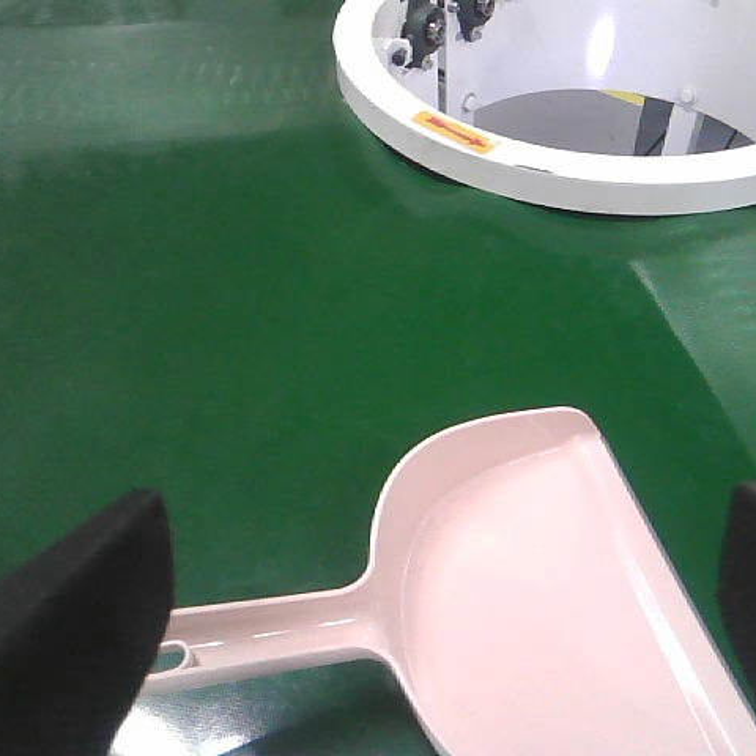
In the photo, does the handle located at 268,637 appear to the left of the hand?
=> Yes
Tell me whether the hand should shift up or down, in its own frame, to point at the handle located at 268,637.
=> down
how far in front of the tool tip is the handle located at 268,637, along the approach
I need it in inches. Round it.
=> 6
